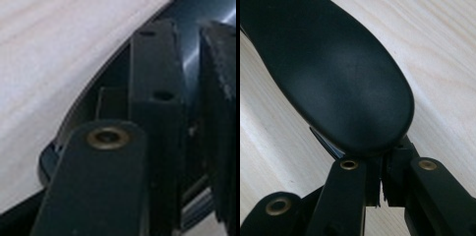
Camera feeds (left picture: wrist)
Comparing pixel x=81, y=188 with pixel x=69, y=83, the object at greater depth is pixel x=69, y=83.
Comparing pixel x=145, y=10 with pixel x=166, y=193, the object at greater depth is pixel x=145, y=10.
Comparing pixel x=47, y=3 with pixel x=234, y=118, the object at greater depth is pixel x=47, y=3.
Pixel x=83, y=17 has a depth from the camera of 20cm.
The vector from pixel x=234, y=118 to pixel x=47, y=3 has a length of 14cm.
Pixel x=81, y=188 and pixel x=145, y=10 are 15cm apart.
